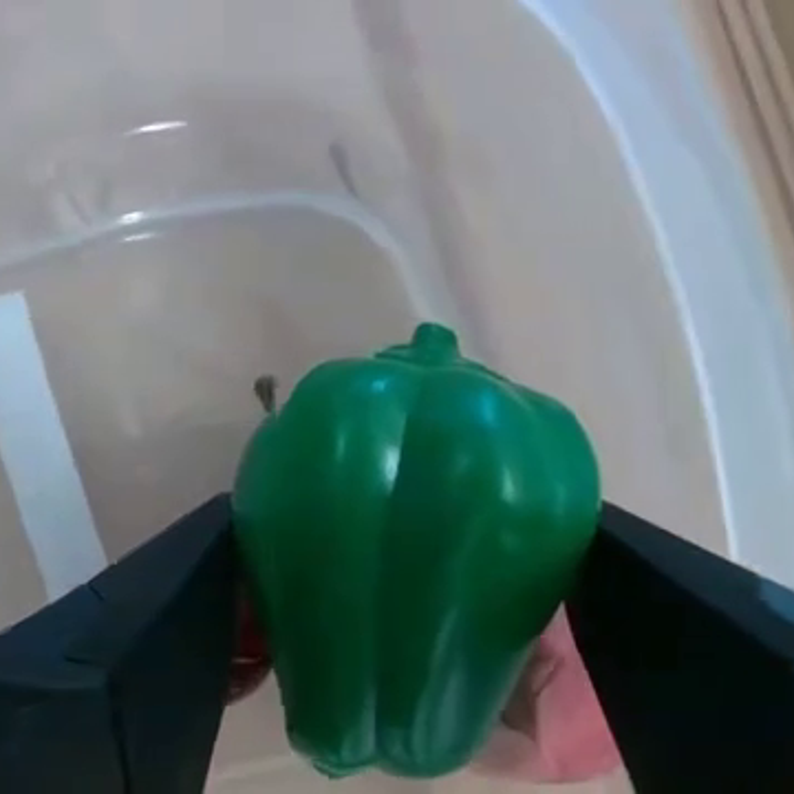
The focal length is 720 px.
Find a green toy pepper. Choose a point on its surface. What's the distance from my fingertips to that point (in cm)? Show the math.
Where the fingertips would meet: at (416, 526), depth ~ 10.9 cm
Green toy pepper: at (411, 561), depth ~ 7.9 cm
Ahead = object depth - fingertip depth = 7.9 - 10.9 = -3.0 cm
Right of the fingertips ~ -0.3 cm
Down from the fingertips ~ -0.1 cm
Total distance = sqrt(ahead**2 + right**2 + down**2) = sqrt((-3.0)**2 + (-0.3)**2 + (-0.1)**2) = 3.0 cm
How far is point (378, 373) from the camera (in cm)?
8.2
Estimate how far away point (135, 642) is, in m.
0.064
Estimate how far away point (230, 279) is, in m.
0.132
